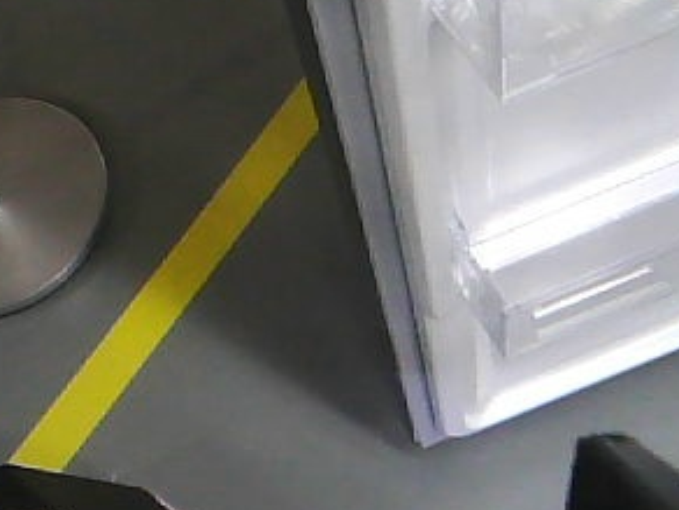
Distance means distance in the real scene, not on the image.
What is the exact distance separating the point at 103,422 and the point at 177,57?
452mm

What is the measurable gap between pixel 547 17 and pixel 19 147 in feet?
3.06

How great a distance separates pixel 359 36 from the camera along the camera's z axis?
19.90 inches

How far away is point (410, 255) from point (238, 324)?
0.52 metres

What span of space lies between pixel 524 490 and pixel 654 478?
3.266 ft

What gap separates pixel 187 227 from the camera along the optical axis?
1.24 m

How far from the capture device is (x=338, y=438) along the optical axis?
43.82 inches

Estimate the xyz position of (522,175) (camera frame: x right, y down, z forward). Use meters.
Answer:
(0.105, -0.046, 0.681)

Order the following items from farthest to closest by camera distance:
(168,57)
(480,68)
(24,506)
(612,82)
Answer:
(168,57) > (24,506) > (612,82) > (480,68)

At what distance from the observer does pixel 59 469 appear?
1.14 m

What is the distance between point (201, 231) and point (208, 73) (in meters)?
0.21

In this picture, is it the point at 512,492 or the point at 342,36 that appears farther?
the point at 512,492

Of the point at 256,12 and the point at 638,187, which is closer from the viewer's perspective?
the point at 638,187

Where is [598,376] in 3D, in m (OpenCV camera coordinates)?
(0.219, 0.103, 1.012)

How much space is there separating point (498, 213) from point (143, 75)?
2.418 ft

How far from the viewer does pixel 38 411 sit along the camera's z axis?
1167mm

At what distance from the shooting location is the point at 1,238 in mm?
1244

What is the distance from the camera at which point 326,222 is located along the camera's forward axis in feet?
4.00

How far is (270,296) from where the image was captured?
3.896 ft

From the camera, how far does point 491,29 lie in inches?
18.62

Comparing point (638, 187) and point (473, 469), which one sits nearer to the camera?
point (638, 187)

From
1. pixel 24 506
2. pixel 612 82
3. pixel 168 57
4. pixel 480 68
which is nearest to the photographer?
pixel 480 68

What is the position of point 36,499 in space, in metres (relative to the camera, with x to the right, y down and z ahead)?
(-0.252, 0.203, 0.938)
